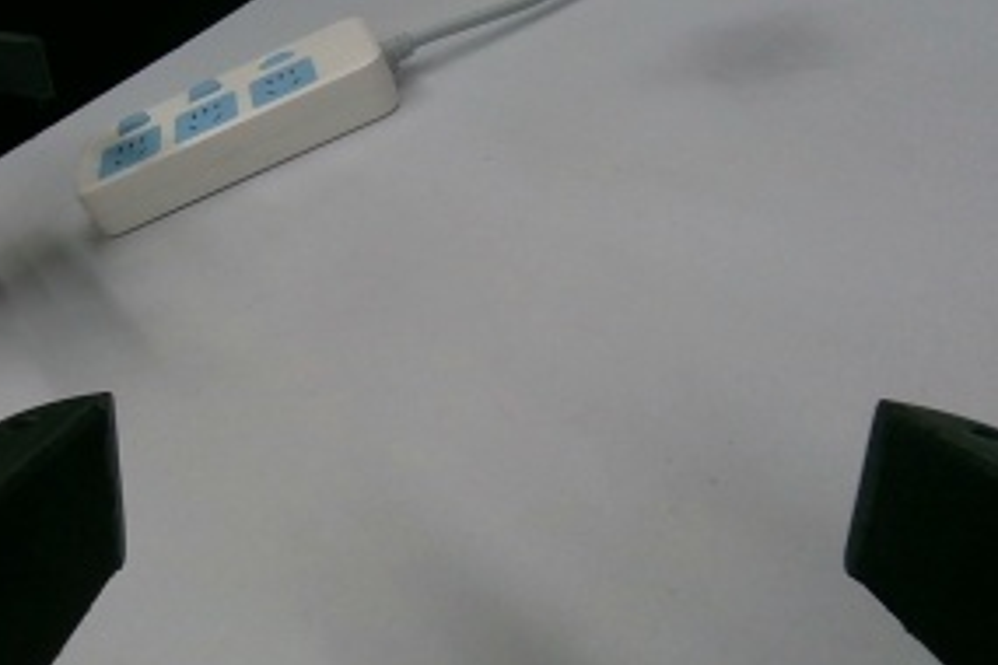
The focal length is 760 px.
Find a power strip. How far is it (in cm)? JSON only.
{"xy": [260, 113], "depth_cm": 35.5}
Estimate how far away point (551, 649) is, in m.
0.172
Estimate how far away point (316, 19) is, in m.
0.483
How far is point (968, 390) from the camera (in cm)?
17.5
